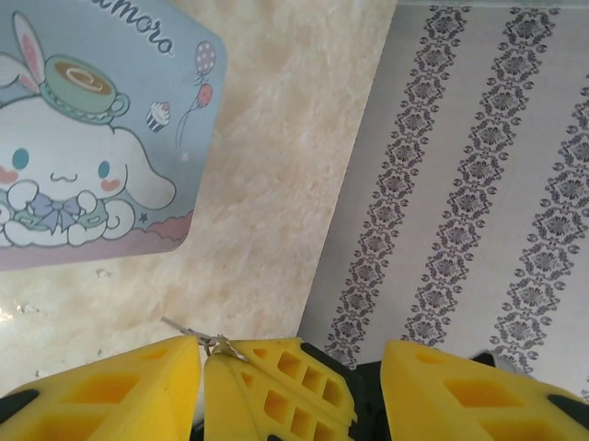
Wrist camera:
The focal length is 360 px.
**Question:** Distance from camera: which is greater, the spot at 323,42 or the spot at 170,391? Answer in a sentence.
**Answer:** My answer is the spot at 323,42.

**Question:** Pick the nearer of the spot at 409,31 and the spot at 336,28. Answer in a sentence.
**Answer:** The spot at 336,28 is in front.

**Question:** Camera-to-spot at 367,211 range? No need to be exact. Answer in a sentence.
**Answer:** It's about 28 inches away.

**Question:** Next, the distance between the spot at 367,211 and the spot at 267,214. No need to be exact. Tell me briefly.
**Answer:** Best guess: 12 inches.

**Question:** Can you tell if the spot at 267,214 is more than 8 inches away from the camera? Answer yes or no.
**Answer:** yes

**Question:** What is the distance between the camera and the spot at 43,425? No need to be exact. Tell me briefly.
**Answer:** About 2 inches from the camera.

